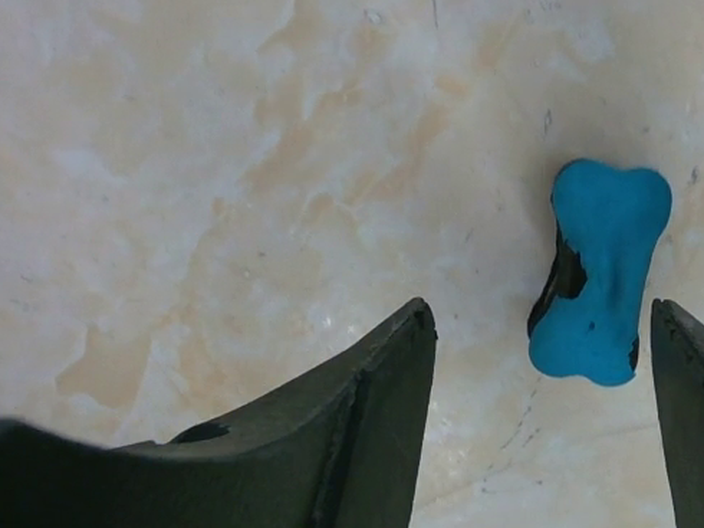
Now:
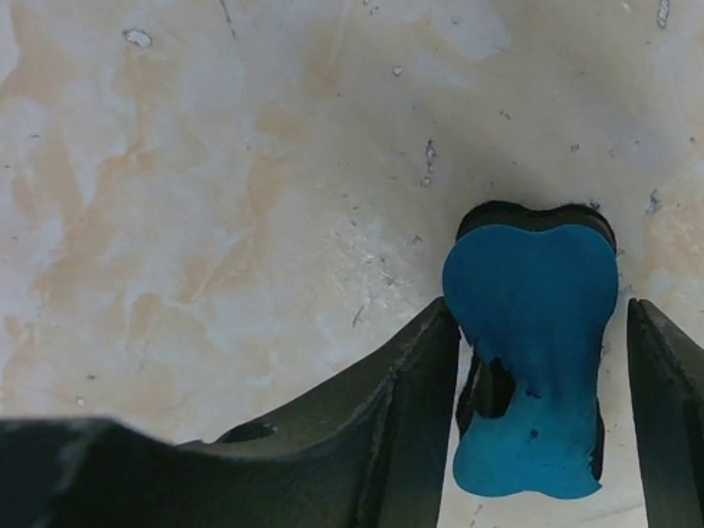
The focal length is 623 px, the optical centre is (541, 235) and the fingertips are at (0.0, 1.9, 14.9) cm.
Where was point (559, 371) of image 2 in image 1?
[620, 271]
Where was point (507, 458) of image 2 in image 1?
[570, 342]
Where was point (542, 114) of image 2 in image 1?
[628, 104]
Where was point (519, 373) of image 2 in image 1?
[591, 271]
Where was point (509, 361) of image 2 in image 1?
[585, 260]
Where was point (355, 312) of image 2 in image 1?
[469, 230]
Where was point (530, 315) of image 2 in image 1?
[606, 227]
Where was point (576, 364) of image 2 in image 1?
[633, 267]
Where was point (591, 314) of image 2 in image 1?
[649, 233]
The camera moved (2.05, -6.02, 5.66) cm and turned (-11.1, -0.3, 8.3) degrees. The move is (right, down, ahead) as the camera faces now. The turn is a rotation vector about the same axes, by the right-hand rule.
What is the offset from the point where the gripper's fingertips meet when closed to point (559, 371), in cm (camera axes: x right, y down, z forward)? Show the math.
Match in image 1: (620, 271)
Lens distortion: small
Corrected for the turn = (620, 271) rotated by (11.1, 0.3, -8.3) degrees = (620, 138)
Shift in y = 138 − 371 = -233 px
Pixels from centre = 138 − 235 = -97 px
Depth = (focal length × move down − pixels from centre × move ahead) / shift = (623 × (-6.02) − (-97) × 5.66) / (-233) = (-3750.46 − (-549.02)) / (-233) = -3201.44 / (-233) = 13.7 cm
Right of the camera = (x − centre x) × depth / focal length = (559 − 541) × 13.7 / 623 = 0.4 cm
Down from the camera = (y − centre y) × depth / focal length = (371 − 235) × 13.7 / 623 = 3.0 cm
From the fingertips = (right, down, depth) − fingertips = (0.4, 3.0, 13.7) − (0.0, 1.9, 14.9) = (0.4, 1.1, -1.2) cm
Between the fingers? yes
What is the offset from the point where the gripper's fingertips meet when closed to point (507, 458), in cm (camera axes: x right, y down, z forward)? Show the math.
Match in image 1: (570, 342)
Lens distortion: small
Corrected for the turn = (570, 342) rotated by (11.1, 0.3, -8.3) degrees = (579, 215)
Shift in y = 215 − 458 = -243 px
Pixels from centre = 215 − 235 = -20 px
Depth = (focal length × move down − pixels from centre × move ahead) / shift = (623 × (-6.02) − (-20) × 5.66) / (-243) = (-3750.46 − (-113.2)) / (-243) = -3637.26 / (-243) = 15.0 cm
Right of the camera = (x − centre x) × depth / focal length = (507 − 541) × 15.0 / 623 = -0.8 cm
Down from the camera = (y − centre y) × depth / focal length = (458 − 235) × 15.0 / 623 = 5.4 cm
From the fingertips = (right, down, depth) − fingertips = (-0.8, 5.4, 15.0) − (0.0, 1.9, 14.9) = (-0.8, 3.5, 0.1) cm
Between the fingers? no
